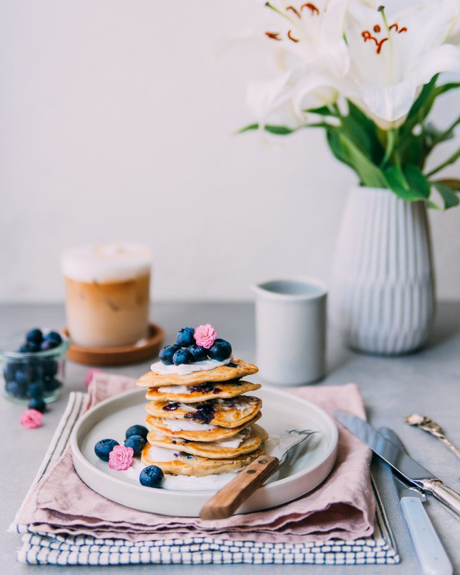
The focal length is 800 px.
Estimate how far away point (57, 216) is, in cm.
114.7
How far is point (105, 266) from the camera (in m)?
0.89
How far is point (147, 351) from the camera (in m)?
0.92
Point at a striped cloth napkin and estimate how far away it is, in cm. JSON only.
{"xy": [191, 544], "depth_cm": 56.3}
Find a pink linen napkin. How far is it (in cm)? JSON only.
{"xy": [266, 526], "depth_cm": 57.0}
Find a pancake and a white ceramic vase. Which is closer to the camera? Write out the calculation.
Pancake: at (199, 462), depth ≈ 59.5 cm
White ceramic vase: at (383, 273), depth ≈ 88.6 cm
Comparison: 59.5 < 88.6
Answer: pancake
